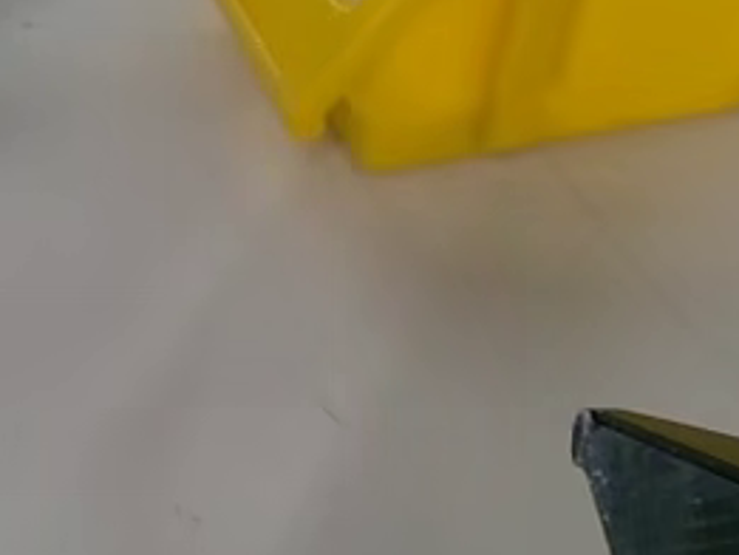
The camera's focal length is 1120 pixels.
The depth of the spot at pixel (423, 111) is 266 millimetres.
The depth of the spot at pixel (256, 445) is 216 millimetres.
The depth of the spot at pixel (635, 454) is 97 millimetres.
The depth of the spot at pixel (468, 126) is 276 millimetres.
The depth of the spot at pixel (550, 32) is 264 millimetres.
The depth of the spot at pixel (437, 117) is 269 millimetres.
